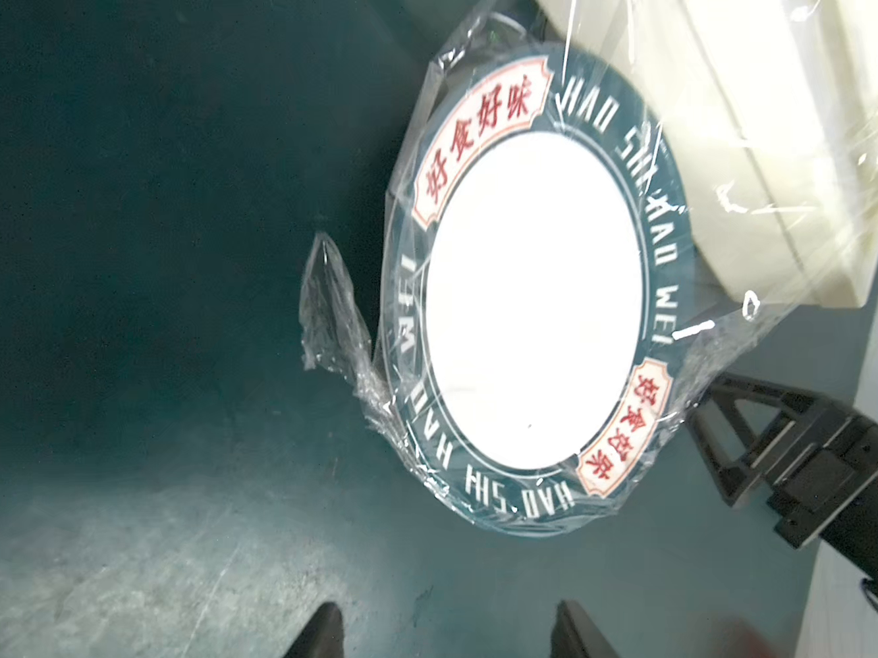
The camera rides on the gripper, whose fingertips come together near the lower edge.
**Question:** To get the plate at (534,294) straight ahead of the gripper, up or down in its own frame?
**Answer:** To aim directly at the plate at (534,294), the end effector must shift, in its own frame, up.

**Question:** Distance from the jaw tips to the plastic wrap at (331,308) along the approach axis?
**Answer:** The approach depth from the fingertips to the plastic wrap at (331,308) is about 9cm.

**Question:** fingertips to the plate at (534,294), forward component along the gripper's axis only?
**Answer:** The remaining forward travel before the fingers are even with the plate at (534,294) is 14cm.

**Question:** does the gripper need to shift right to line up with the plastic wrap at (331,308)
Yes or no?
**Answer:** No

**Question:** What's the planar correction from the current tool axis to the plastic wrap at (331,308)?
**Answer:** To line the gripper up with the plastic wrap at (331,308) in its own frame, it should move 4cm to the left and 4cm up.

